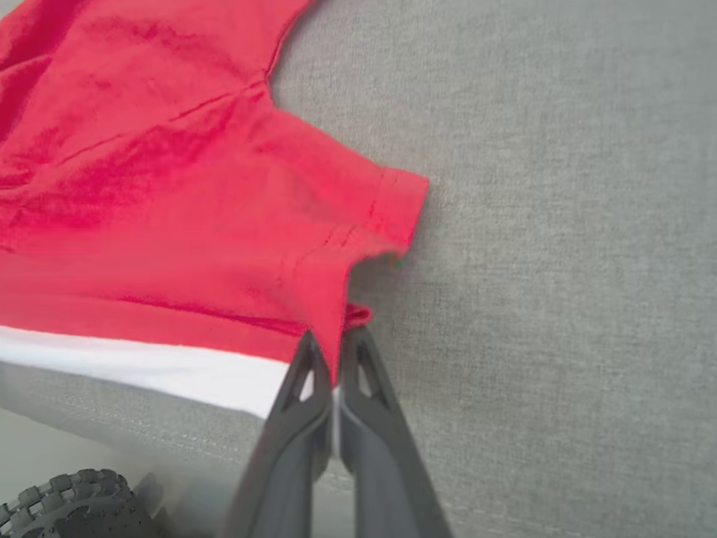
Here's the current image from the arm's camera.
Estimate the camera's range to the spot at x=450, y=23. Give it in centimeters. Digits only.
19.9
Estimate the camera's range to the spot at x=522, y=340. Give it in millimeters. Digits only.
157
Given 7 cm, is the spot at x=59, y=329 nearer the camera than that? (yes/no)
No.
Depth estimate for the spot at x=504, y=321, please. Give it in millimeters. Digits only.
160
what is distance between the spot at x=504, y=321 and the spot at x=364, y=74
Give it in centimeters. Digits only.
12.2
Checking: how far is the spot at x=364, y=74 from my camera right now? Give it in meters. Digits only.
0.207
